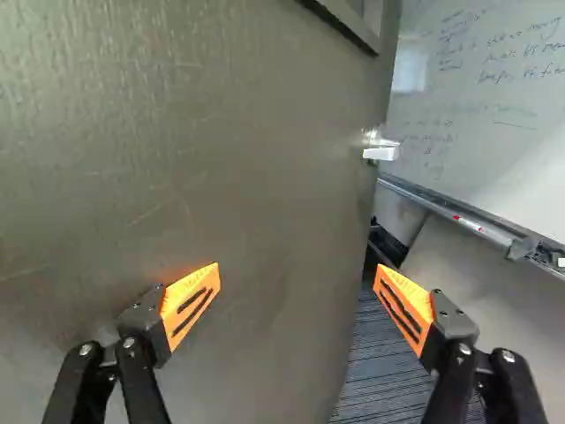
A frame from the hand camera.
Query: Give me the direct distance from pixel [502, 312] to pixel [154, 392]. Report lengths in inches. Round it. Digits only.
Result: 52
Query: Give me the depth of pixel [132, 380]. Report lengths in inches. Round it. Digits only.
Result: 3
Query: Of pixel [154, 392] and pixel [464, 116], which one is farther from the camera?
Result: pixel [464, 116]
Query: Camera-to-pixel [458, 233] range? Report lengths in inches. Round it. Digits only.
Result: 44
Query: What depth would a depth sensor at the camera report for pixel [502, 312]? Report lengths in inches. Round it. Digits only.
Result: 35
